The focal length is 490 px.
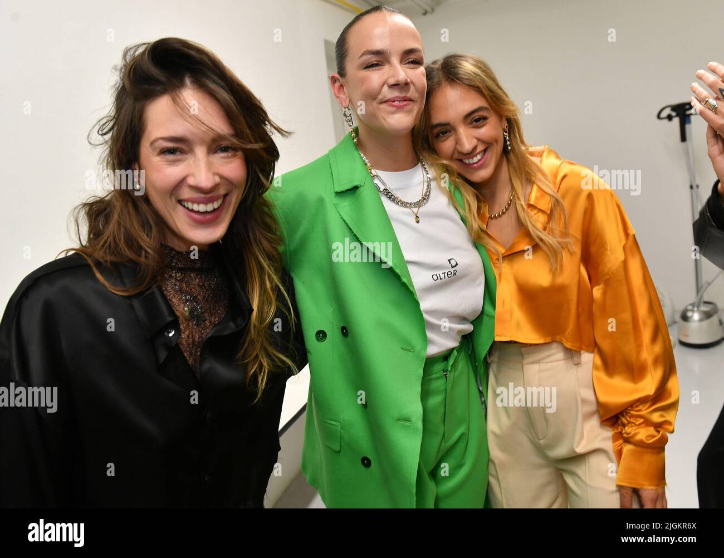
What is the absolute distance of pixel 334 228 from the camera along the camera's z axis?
123 centimetres

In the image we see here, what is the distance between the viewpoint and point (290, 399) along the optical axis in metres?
2.33

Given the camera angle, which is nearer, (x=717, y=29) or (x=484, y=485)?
(x=484, y=485)

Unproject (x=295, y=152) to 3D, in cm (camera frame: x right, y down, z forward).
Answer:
(-37, -71, 276)

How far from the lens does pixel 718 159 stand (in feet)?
3.11

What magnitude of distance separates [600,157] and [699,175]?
0.72 m

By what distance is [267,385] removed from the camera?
43.3 inches

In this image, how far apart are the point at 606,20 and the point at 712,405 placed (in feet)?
9.57

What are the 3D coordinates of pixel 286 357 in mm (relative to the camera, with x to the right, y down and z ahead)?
(-180, 188, 1166)

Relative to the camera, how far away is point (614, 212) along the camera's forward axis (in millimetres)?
1239

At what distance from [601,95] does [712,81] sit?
3504 mm

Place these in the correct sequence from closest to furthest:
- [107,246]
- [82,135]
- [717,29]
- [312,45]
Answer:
1. [107,246]
2. [82,135]
3. [312,45]
4. [717,29]

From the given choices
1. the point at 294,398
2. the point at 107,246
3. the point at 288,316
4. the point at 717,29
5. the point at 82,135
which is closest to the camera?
the point at 107,246

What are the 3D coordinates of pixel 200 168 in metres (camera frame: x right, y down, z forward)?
(-0.30, -0.20, 0.90)

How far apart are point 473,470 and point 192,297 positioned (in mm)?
869

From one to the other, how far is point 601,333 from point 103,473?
119 cm

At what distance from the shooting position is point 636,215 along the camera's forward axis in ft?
13.3

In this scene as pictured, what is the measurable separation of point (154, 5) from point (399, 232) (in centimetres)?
141

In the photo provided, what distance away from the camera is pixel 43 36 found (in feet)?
4.41

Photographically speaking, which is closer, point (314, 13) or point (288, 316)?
point (288, 316)

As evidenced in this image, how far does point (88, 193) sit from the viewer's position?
4.85 feet

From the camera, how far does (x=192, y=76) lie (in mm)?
907
